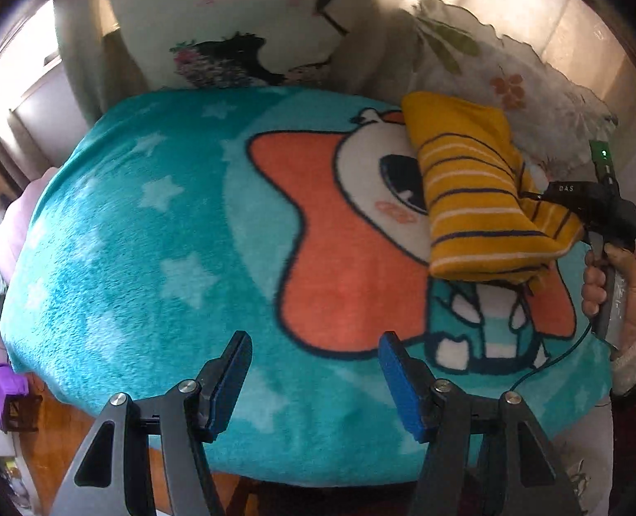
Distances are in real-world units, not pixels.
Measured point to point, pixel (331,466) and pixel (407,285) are 0.173 m apart.
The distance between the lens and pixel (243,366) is 0.101 m.
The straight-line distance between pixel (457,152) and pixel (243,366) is 0.273 m.
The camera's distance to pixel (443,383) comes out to 0.072 m.
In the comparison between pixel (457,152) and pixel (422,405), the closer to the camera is pixel (422,405).
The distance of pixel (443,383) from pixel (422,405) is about 0.013 m.
